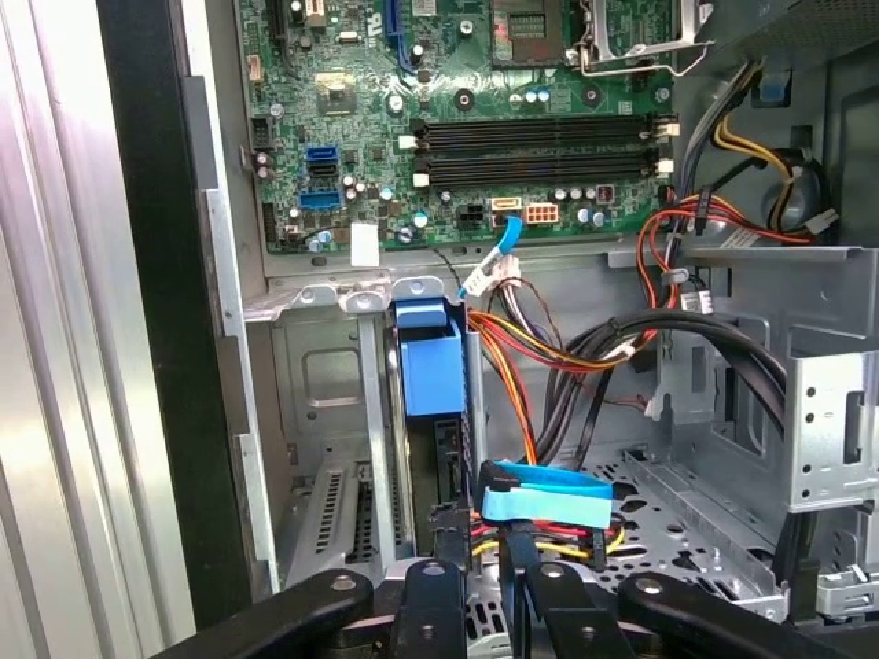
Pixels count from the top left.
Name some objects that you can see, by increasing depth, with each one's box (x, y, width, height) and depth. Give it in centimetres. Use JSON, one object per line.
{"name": "silver metal bracket", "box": [244, 273, 200, 50], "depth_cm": 18.4}
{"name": "silver metal bracket", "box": [357, 316, 39, 251], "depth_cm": 19.3}
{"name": "silver metal bracket", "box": [385, 328, 33, 225], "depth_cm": 20.0}
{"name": "silver metal bracket", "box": [625, 454, 165, 168], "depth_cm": 20.8}
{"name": "silver metal bracket", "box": [783, 351, 96, 161], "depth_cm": 20.9}
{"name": "silver metal bracket", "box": [816, 566, 63, 52], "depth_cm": 21.2}
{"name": "black cable bundle", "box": [536, 309, 251, 155], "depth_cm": 24.9}
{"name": "silver metal bracket", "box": [286, 459, 72, 129], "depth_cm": 26.9}
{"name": "green motherboard", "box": [240, 0, 432, 254], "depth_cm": 31.1}
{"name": "black cable bundle", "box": [666, 62, 95, 206], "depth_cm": 31.7}
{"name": "black RAM module", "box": [413, 148, 245, 41], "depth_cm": 31.8}
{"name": "black RAM module", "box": [411, 115, 255, 39], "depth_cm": 32.3}

